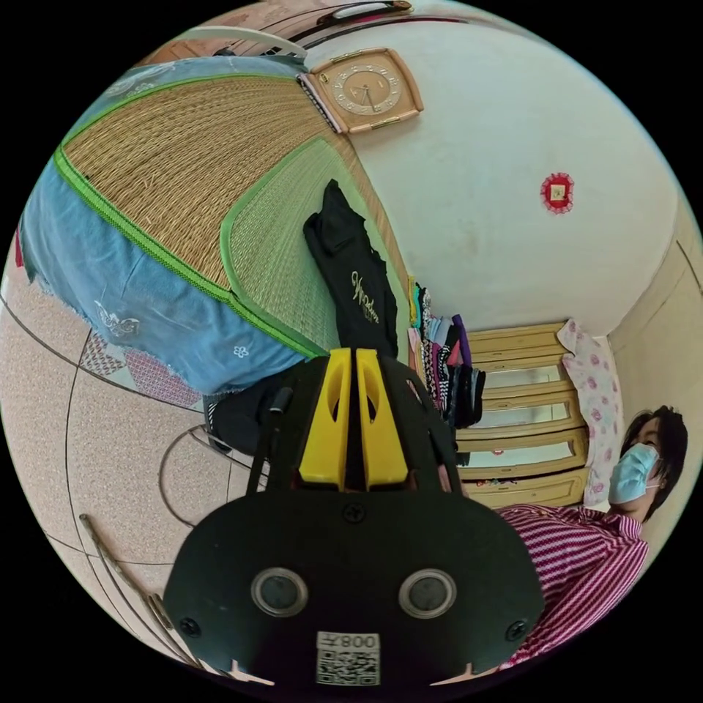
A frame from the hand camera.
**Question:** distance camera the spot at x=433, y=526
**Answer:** Approximately 4.2 centimeters.

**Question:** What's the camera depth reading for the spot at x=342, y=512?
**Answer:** Approximately 4.7 centimeters.

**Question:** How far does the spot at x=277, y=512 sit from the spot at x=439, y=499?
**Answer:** Approximately 4.6 centimeters.

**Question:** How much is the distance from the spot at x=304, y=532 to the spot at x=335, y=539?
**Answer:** Approximately 0.8 centimeters.

